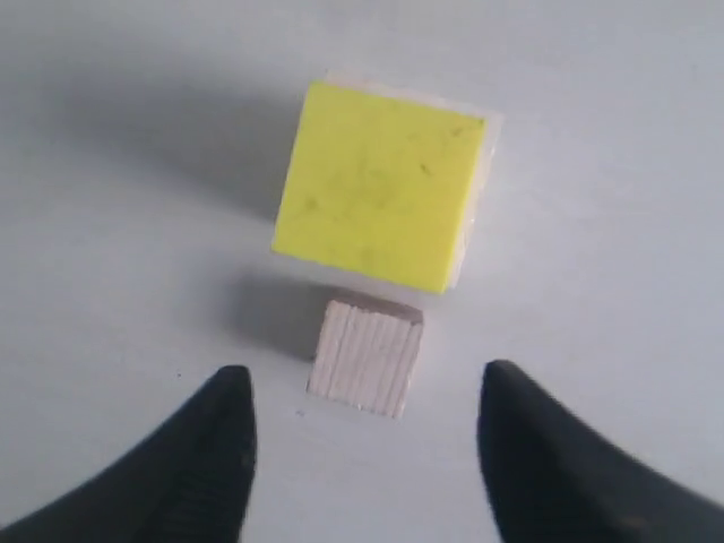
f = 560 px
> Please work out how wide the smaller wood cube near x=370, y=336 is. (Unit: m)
0.048 meters
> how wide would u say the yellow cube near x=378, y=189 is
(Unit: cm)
6.0 centimeters
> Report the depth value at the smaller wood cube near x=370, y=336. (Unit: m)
0.273 meters
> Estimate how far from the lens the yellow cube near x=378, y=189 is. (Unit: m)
0.184 meters
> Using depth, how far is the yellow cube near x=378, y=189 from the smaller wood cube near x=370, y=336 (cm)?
10.9 centimeters
